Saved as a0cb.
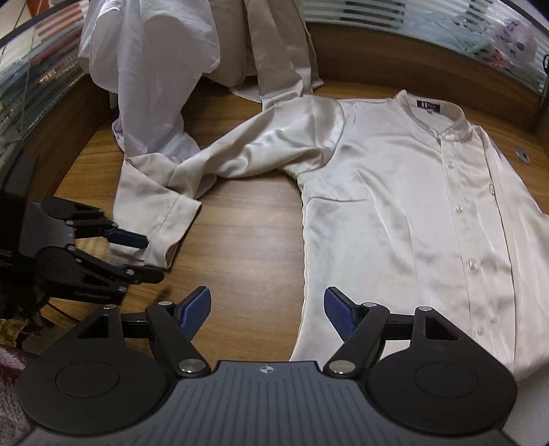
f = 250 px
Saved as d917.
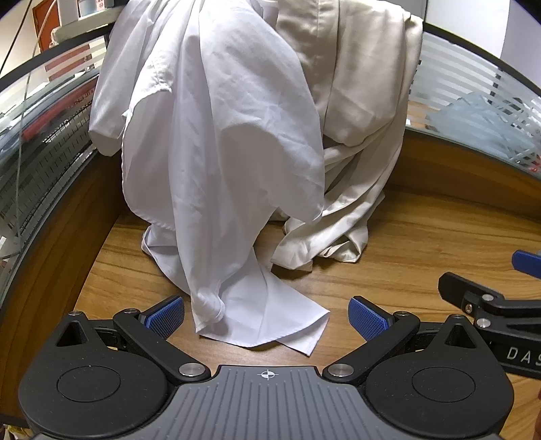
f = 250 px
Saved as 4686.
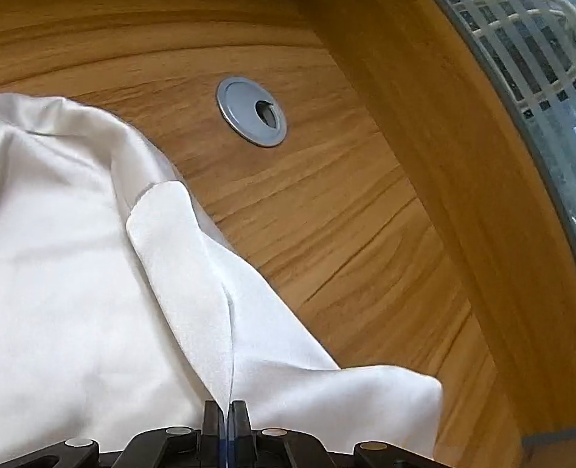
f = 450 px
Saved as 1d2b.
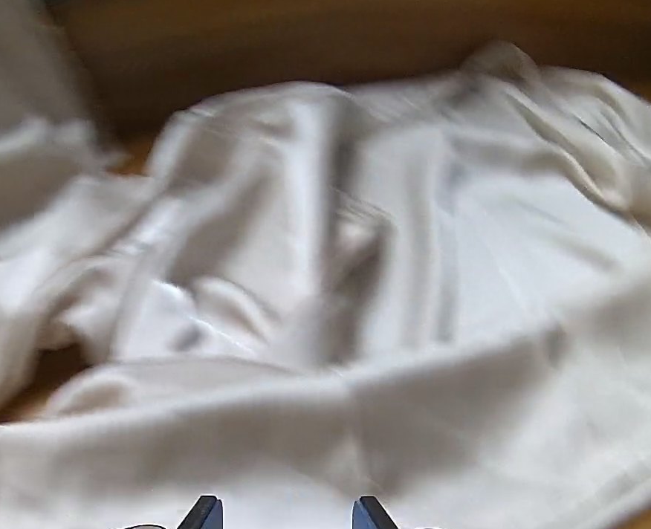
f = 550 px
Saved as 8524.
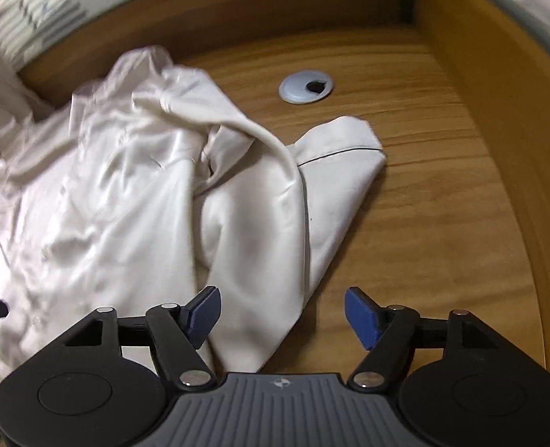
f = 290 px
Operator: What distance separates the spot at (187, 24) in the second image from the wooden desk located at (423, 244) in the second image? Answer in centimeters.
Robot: 42.7 centimetres
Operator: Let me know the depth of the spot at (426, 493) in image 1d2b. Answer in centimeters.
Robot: 18.8 centimetres
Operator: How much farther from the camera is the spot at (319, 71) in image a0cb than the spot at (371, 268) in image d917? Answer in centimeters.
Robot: 13.5 centimetres
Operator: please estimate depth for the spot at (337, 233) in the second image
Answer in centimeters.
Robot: 33.4 centimetres
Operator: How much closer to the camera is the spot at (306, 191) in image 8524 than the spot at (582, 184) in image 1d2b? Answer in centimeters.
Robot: 10.8 centimetres
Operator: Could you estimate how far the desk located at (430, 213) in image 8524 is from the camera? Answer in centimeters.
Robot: 19.5 centimetres
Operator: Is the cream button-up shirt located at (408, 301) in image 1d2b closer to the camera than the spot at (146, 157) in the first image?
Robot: yes
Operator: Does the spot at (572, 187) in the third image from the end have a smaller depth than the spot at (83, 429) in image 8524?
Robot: no
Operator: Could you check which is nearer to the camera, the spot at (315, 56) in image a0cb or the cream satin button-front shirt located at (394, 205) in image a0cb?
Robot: the cream satin button-front shirt located at (394, 205) in image a0cb
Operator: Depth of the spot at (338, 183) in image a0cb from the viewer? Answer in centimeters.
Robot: 31.1 centimetres
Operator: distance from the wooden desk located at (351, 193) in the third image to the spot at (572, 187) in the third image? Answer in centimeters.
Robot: 20.5 centimetres
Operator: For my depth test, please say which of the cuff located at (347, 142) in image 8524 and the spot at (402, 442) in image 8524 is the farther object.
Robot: the cuff located at (347, 142) in image 8524
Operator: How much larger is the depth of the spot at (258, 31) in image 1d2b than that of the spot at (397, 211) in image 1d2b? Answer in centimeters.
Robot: 8.6 centimetres
